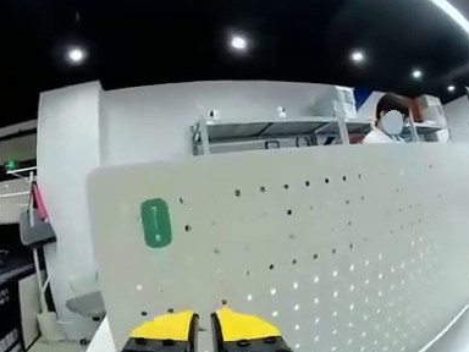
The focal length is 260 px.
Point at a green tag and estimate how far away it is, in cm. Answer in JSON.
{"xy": [156, 220], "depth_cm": 23.1}
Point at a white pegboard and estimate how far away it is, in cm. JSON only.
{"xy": [346, 245], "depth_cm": 25.3}
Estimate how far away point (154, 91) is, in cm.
277.7
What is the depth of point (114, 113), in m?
2.688
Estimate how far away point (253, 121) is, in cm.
226.0
